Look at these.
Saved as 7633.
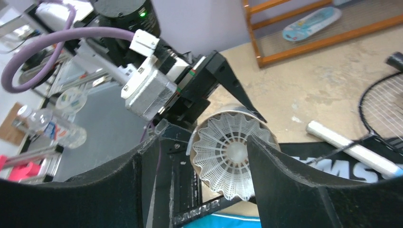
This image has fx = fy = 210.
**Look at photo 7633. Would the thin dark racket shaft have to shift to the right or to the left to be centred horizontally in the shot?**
Left.

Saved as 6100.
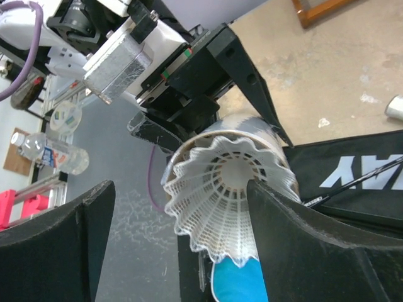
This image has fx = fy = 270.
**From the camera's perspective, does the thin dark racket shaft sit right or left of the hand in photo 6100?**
Right.

